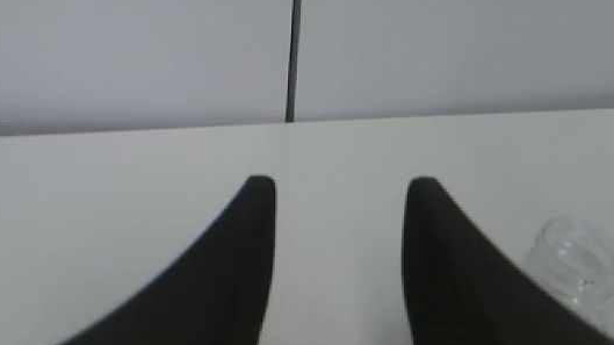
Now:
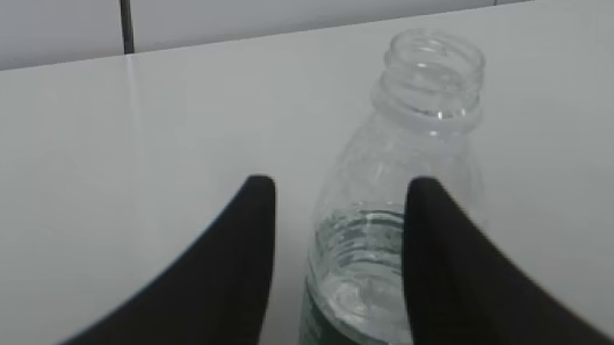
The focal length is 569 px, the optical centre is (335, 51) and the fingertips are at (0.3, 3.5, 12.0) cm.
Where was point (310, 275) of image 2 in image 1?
out of view
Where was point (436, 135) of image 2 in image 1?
[578, 302]
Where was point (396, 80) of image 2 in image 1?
[544, 254]
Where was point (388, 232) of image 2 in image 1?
out of view
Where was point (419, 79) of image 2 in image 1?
[564, 255]
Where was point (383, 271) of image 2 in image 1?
out of view
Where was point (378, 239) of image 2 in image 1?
out of view
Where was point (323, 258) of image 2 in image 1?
out of view
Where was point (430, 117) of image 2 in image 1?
[572, 286]
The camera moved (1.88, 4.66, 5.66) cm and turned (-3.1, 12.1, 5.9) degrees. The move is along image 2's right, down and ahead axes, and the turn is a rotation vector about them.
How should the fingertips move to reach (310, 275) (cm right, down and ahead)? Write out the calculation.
Match in image 1: out of view, so can't triangulate
Estimated depth ≈ 19.2 cm
Right of the camera = (x - centre x) * depth / focal length = (310 - 335) * 19.2 / 569 = -0.8 cm
Down from the camera = (y - centre y) * depth / focal length = (275 - 51) * 19.2 / 569 = 7.6 cm
From the fingertips = (right, down, depth) - fingertips = (-0.8, 7.6, 19.2) - (0.3, 3.5, 12.0) = (-1.1, 4.1, 7.2) cm
Would the fingertips close on that exact spot? no
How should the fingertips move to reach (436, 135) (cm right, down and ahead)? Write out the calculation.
Match in image 1: (578, 302)
Lens distortion: small
With the camera's turn undone = (578, 302) rotated by (3.1, -12.1, -5.9) degrees = (463, 233)
Disparity in y = 233 - 135 = 98 px
Pixels from centre = 233 - 51 = 182 px
Depth = (focal length * move down - pixels from centre * move ahead) / disparity = (569 * 4.66 - 182 * 5.66) / 98 = (2651.54 - 1030.12) / 98 = 1621.42 / 98 = 16.5 cm
Right of the camera = (x - centre x) * depth / focal length = (436 - 335) * 16.5 / 569 = 2.9 cm
Down from the camera = (y - centre y) * depth / focal length = (135 - 51) * 16.5 / 569 = 2.4 cm
From the fingertips = (right, down, depth) - fingertips = (2.9, 2.4, 16.5) - (0.3, 3.5, 12.0) = (2.6, -1.1, 4.5) cm
Would the fingertips close on that exact spot? no
